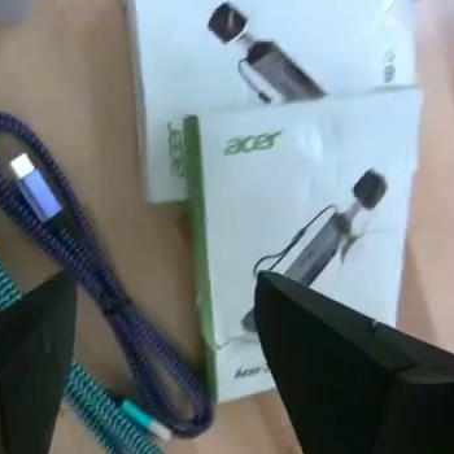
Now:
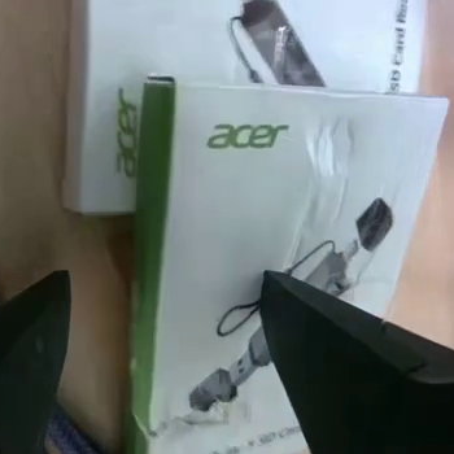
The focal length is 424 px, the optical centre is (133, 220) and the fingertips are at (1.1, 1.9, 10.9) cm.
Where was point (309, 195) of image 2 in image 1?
[308, 175]
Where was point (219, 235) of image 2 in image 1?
[242, 207]
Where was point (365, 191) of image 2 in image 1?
[356, 164]
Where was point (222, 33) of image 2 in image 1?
[234, 72]
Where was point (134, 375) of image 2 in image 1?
[199, 308]
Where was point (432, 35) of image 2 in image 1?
[443, 22]
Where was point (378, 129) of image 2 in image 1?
[356, 122]
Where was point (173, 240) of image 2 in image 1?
[211, 222]
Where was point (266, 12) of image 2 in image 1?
[266, 51]
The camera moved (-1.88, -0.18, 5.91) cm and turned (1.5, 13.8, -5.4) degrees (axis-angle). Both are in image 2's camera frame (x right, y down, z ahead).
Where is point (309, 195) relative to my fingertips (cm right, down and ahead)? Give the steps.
In image 1: (308, 175)
Lens distortion: small
Corrected for the turn = (308, 175) rotated by (-1.5, -13.8, 5.4) degrees = (200, 200)
Parallax in x = 200 - 309 = -109 px
Pixels from centre = 200 - 133 = 67 px
Depth = (focal length * move right - pixels from centre * move ahead) / parallax = (424 * (-1.88) - 67 * 5.91) / (-109) = (-797.12 - 395.97) / (-109) = -1193.09 / (-109) = 10.9 cm
Right of the camera = (x - centre x) * depth / focal length = (309 - 133) * 10.9 / 424 = 4.5 cm
Down from the camera = (y - centre y) * depth / focal length = (195 - 220) * 10.9 / 424 = -0.6 cm
From the fingertips = (right, down, depth) - fingertips = (4.5, -0.6, 10.9) - (1.1, 1.9, 10.9) = (3.4, -2.5, 0.0) cm
Between the fingers? no
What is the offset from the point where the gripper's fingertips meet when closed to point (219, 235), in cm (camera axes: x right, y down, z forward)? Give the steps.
In image 1: (242, 207)
Lens distortion: small
Corrected for the turn = (242, 207) rotated by (-1.5, -13.8, 5.4) degrees = (138, 224)
Parallax in x = 138 - 219 = -81 px
Pixels from centre = 138 - 133 = 5 px
Depth = (focal length * move right - pixels from centre * move ahead) / parallax = (424 * (-1.88) - 5 * 5.91) / (-81) = (-797.12 - 29.55) / (-81) = -826.67 / (-81) = 10.2 cm
Right of the camera = (x - centre x) * depth / focal length = (219 - 133) * 10.2 / 424 = 2.1 cm
Down from the camera = (y - centre y) * depth / focal length = (235 - 220) * 10.2 / 424 = 0.4 cm
From the fingertips = (right, down, depth) - fingertips = (2.1, 0.4, 10.2) - (1.1, 1.9, 10.9) = (1.0, -1.5, -0.7) cm
Between the fingers? maybe
